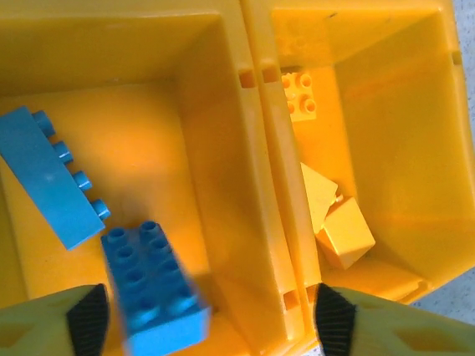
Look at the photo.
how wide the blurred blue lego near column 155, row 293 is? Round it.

3 centimeters.

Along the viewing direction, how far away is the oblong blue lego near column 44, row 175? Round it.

14 centimeters.

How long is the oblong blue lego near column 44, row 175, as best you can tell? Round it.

6 centimeters.

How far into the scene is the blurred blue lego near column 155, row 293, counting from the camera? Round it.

12 centimeters.

